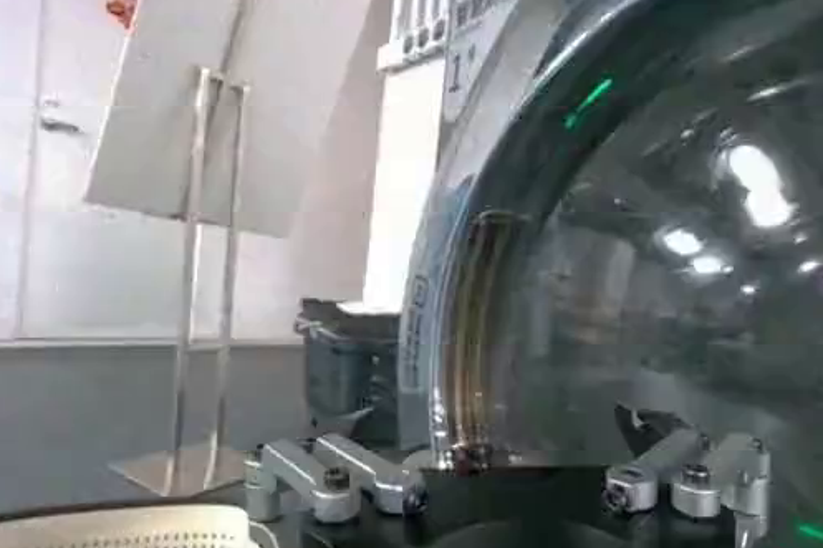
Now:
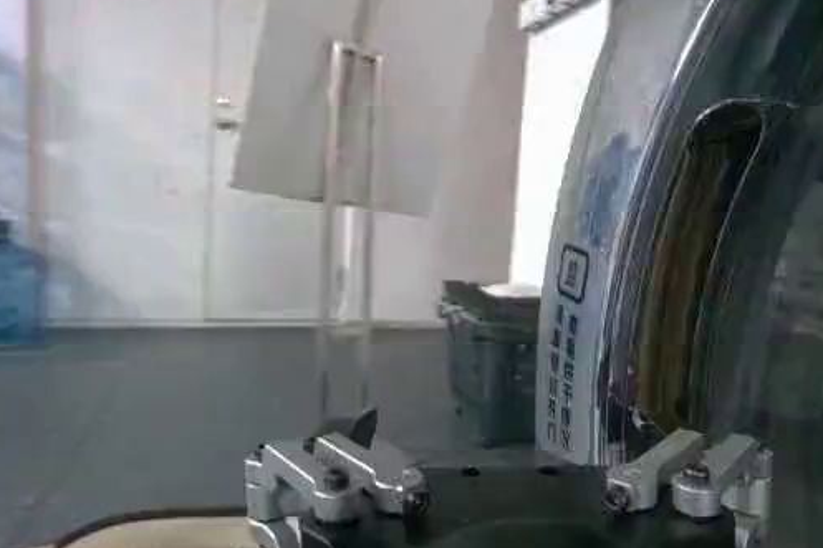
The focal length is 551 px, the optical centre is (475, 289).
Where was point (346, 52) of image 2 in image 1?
[214, 81]
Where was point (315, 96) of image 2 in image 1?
[180, 120]
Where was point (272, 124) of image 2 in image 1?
[133, 143]
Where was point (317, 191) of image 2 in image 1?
[178, 209]
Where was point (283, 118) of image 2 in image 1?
[146, 138]
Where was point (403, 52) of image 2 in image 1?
[269, 86]
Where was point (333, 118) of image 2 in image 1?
[198, 142]
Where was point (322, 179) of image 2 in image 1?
[184, 200]
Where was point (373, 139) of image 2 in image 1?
[237, 164]
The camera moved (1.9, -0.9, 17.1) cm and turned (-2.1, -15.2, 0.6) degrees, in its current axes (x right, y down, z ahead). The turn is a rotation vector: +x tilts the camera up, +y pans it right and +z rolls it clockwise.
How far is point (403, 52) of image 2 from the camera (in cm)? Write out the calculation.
Match in image 1: (269, 86)
Lens distortion: small
Without the rotation = (269, 86) rotated by (2.1, 15.2, -0.6) degrees = (420, 77)
Shift in y = 77 - 52 = 25 px
Pixels from centre = 77 - 289 = -212 px
Depth = (focal length × move down - pixels from centre × move ahead) / shift = (551 × (-0.9) - (-212) × 17.1) / 25 = (-495.9 - (-3625.2)) / 25 = 3129.3 / 25 = 125.2 cm
